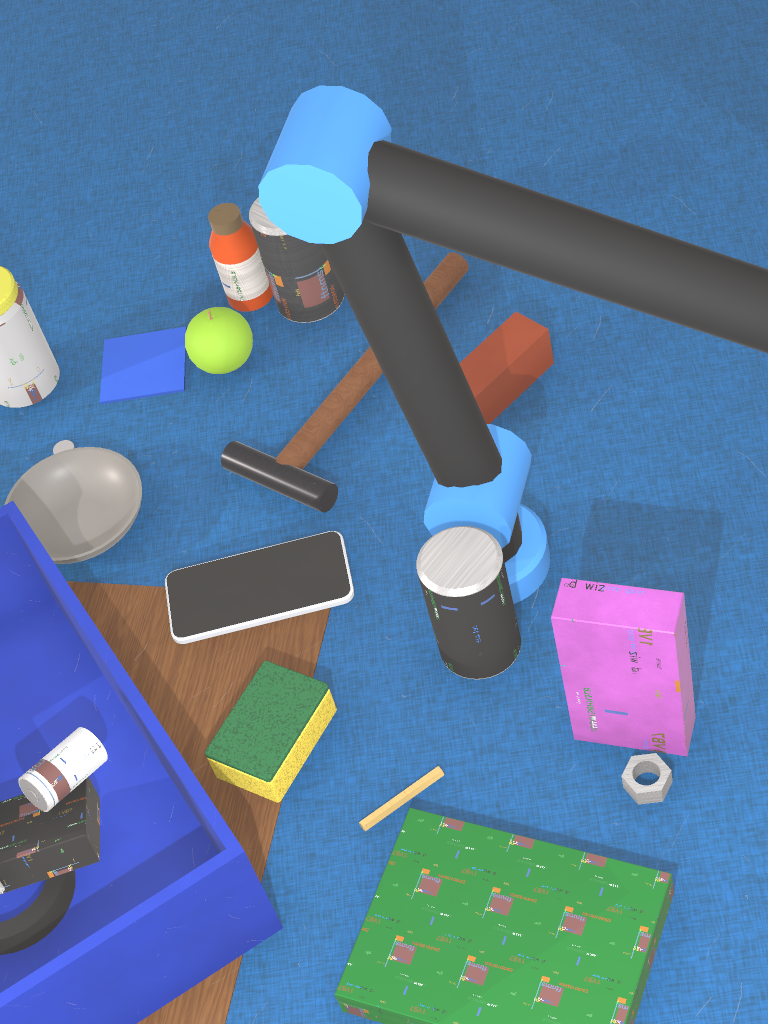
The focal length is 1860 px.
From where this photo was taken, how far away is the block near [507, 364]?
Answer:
I'd say 162 cm.
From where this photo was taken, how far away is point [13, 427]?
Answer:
I'd say 174 cm.
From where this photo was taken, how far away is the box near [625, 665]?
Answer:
I'd say 132 cm.
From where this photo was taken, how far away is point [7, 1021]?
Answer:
I'd say 125 cm.
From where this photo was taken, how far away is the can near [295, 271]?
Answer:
I'd say 170 cm.
